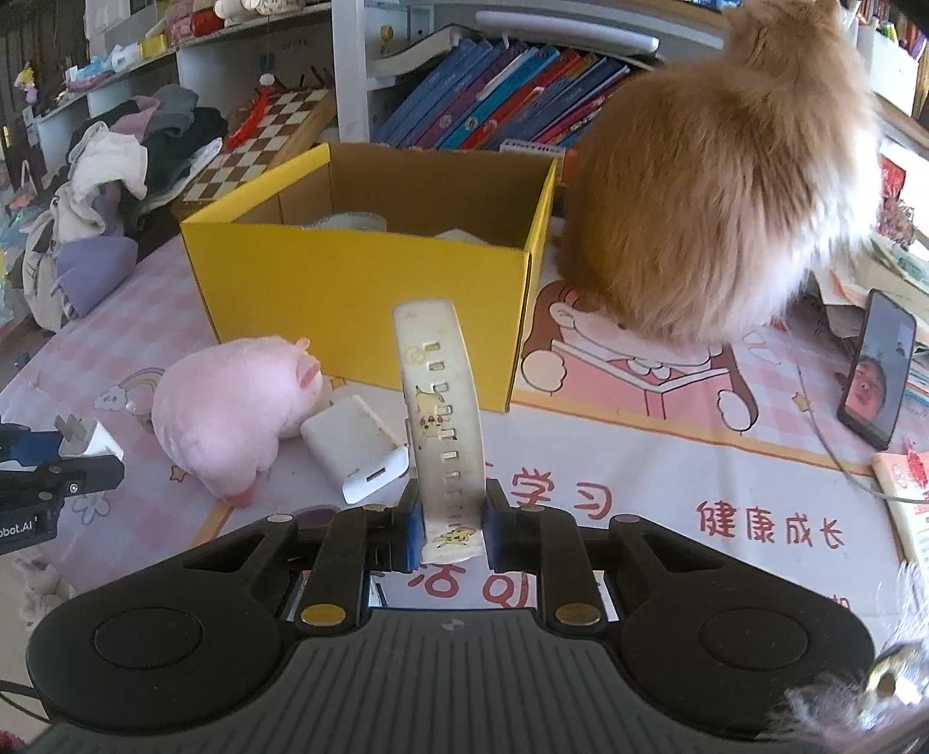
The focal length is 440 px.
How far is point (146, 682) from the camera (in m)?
0.035
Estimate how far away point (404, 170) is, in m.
0.385
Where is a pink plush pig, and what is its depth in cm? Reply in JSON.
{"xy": [224, 406], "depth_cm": 19.9}
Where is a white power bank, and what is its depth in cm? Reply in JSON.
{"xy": [359, 454], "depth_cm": 22.5}
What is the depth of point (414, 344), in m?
0.119
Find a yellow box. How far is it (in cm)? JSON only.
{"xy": [269, 276], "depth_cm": 25.0}
